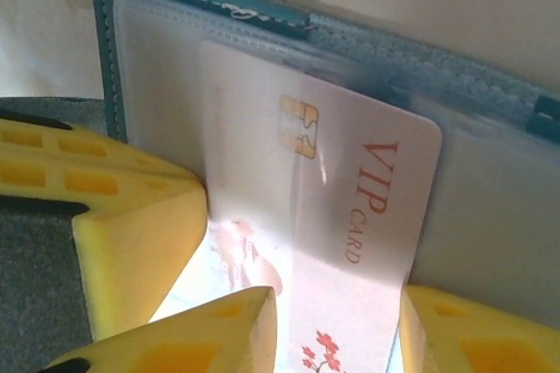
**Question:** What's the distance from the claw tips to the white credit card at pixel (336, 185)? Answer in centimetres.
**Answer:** approx. 2.4 cm

